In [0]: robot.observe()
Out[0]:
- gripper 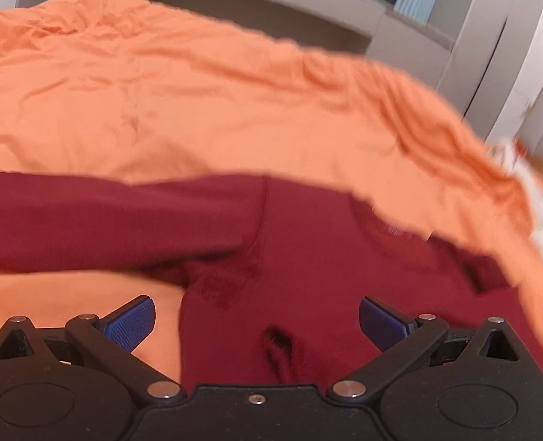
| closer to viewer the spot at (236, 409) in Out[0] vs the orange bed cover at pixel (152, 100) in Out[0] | the spot at (236, 409) in Out[0] |
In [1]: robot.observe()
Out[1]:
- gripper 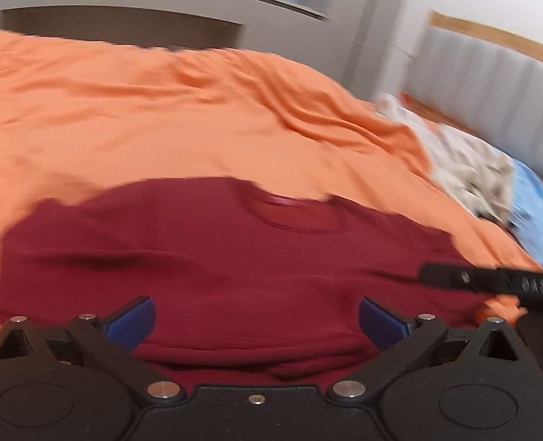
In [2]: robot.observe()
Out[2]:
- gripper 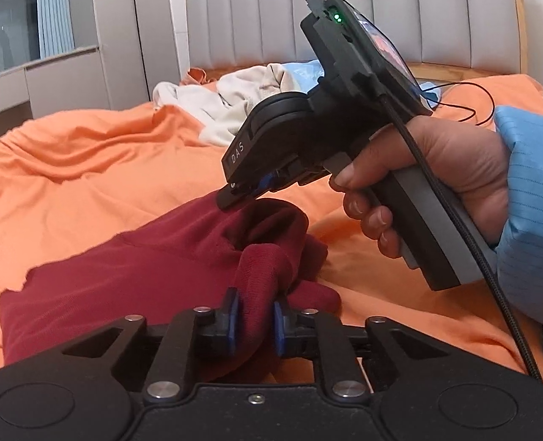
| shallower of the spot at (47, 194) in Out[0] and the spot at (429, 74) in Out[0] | the spot at (47, 194) in Out[0] |
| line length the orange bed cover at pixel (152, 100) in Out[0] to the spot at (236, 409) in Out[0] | 50.1 centimetres |
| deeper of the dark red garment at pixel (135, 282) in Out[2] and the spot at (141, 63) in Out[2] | the spot at (141, 63) in Out[2] |
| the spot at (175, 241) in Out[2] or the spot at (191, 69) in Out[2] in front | the spot at (175, 241) in Out[2] |
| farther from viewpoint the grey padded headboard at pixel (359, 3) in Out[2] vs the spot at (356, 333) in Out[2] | the grey padded headboard at pixel (359, 3) in Out[2] |
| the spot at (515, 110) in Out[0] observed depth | 144.0 centimetres |
